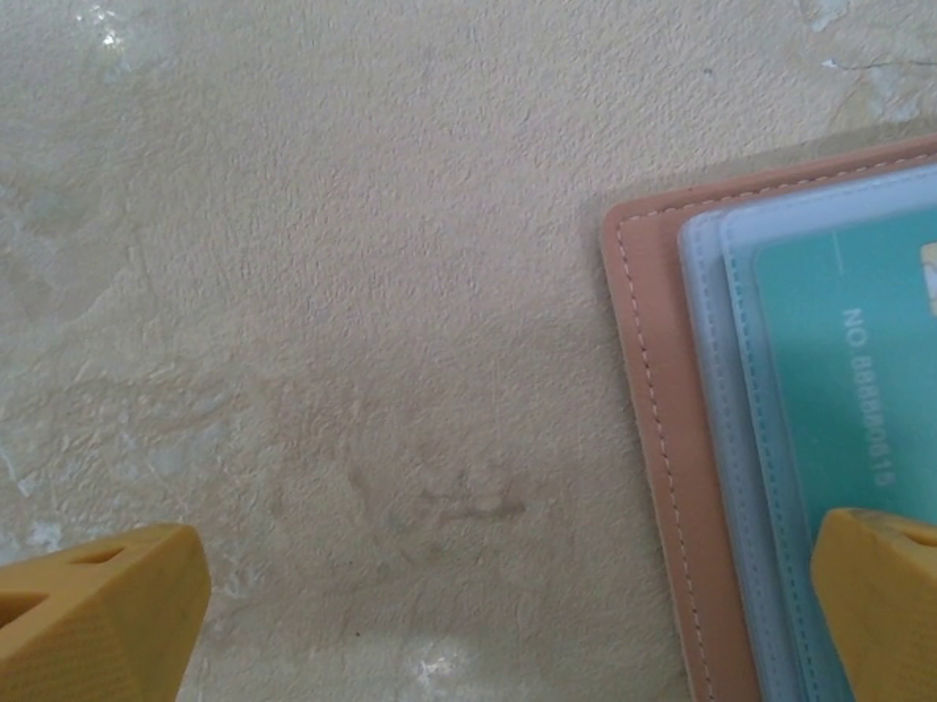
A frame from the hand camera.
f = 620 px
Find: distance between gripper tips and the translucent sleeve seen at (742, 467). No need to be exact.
0.04 metres.
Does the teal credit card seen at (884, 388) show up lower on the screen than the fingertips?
No.
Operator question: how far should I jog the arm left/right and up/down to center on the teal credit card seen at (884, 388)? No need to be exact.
Right by 0.06 metres, up by 0.02 metres.
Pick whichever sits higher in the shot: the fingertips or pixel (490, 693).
The fingertips.
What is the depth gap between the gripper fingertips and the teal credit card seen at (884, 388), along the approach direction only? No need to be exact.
0.01 metres.
